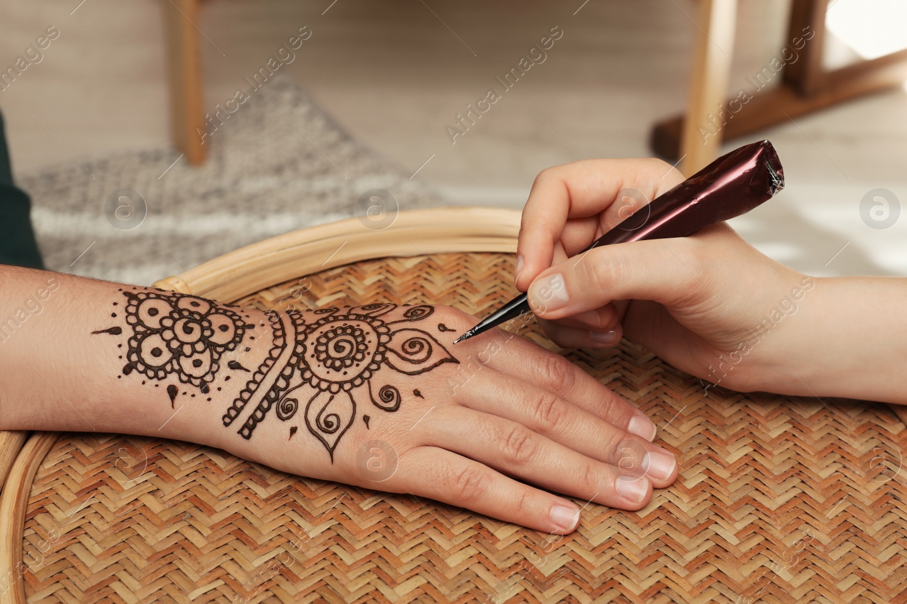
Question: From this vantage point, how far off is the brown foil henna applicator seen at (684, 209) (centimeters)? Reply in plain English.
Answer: The brown foil henna applicator seen at (684, 209) lies at roughly 47.6 cm from the camera.

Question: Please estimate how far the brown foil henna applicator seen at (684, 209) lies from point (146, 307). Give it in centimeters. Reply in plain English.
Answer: Point (146, 307) lies at a distance from the brown foil henna applicator seen at (684, 209) of about 20.6 cm.

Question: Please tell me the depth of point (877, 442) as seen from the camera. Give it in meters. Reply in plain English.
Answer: The camera is separated from point (877, 442) by 0.518 m.

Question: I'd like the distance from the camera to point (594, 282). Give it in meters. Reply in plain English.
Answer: Point (594, 282) sits 0.466 m from the camera.

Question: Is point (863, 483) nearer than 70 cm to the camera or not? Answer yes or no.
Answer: yes

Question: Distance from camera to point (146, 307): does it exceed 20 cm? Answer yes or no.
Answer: yes

